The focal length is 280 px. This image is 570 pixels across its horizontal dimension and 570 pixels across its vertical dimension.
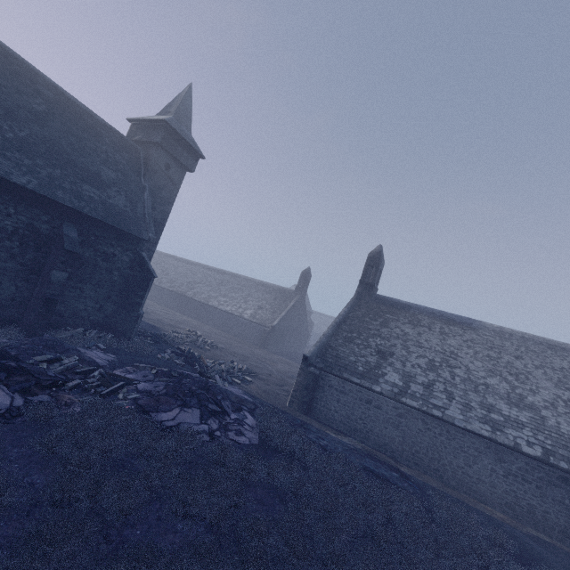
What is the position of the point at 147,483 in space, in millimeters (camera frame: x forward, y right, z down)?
(6902, -3333, 4799)

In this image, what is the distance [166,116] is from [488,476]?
2935 cm

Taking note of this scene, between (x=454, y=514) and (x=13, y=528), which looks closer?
(x=13, y=528)

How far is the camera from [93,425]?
8.18 metres

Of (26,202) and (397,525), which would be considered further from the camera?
(26,202)

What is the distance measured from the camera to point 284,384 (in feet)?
73.5

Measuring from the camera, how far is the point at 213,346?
1065 inches

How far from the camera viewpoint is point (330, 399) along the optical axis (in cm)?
1667

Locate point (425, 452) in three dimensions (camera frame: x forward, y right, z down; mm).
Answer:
(14219, 6998, 8376)

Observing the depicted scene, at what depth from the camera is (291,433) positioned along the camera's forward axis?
12.2 m

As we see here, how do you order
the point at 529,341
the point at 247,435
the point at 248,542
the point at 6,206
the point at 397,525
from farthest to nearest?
the point at 529,341
the point at 6,206
the point at 247,435
the point at 397,525
the point at 248,542

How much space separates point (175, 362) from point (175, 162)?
15.1 metres

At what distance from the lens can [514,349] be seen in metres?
17.7

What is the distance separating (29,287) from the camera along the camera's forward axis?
47.0 ft

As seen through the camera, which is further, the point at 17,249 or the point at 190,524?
the point at 17,249

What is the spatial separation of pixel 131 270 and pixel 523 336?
85.2 feet

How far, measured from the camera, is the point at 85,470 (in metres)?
6.57

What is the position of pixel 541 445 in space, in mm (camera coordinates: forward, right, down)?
(12789, 11490, 7214)

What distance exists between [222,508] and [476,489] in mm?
12668

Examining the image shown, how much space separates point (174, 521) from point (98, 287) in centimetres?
1492

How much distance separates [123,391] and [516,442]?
17.3 metres

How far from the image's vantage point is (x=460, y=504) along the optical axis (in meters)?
12.1

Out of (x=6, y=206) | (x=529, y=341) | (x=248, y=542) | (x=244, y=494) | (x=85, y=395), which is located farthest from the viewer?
(x=529, y=341)
